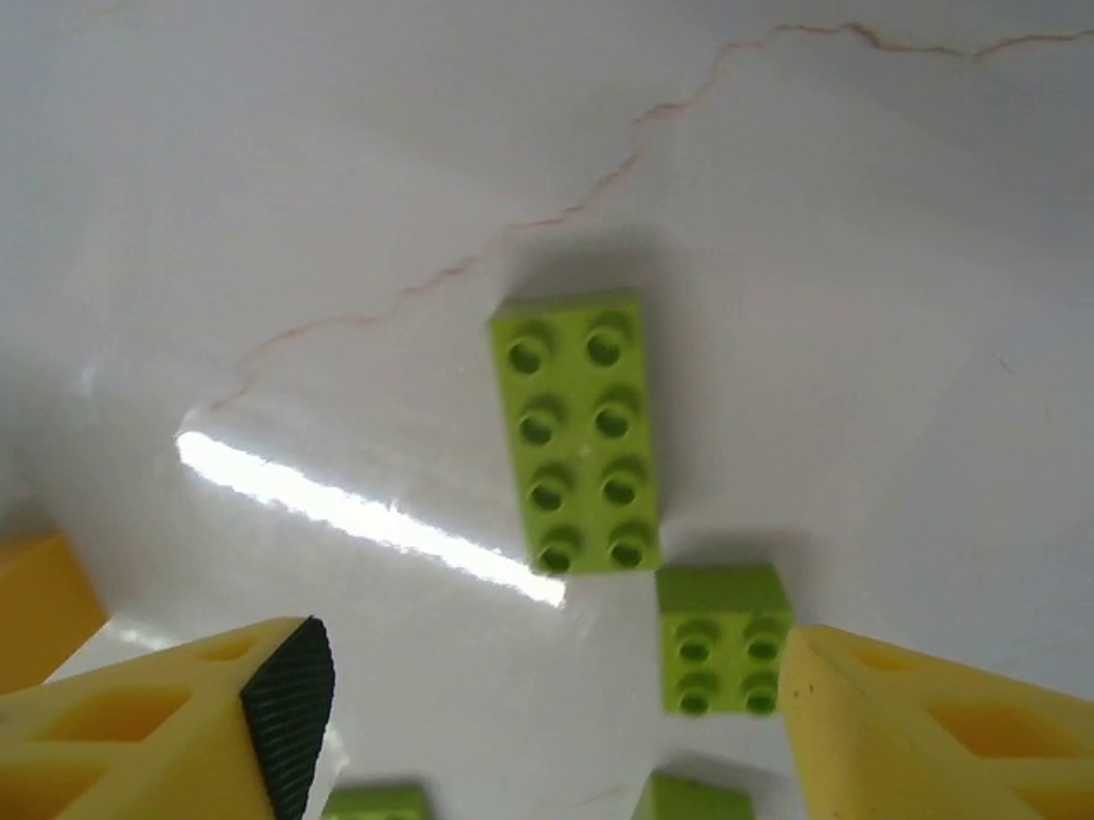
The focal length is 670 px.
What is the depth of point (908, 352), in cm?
15.4
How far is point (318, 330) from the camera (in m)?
0.16
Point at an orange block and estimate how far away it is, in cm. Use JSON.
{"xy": [52, 610], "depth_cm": 18.4}
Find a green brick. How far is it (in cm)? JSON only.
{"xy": [568, 354], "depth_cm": 14.1}
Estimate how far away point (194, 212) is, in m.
0.15
